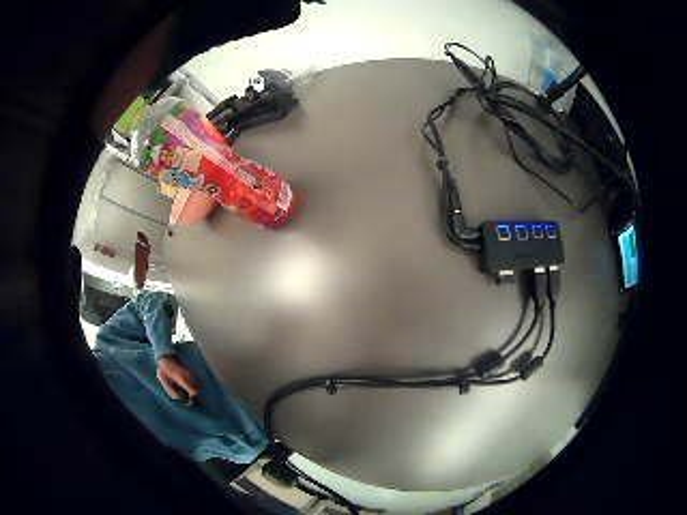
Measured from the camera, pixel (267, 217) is 7 inches away.
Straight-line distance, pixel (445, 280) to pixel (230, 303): 11 inches.
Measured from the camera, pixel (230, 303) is 8 inches away.
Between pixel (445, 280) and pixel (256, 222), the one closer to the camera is pixel (445, 280).
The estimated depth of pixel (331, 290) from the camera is 6 inches.
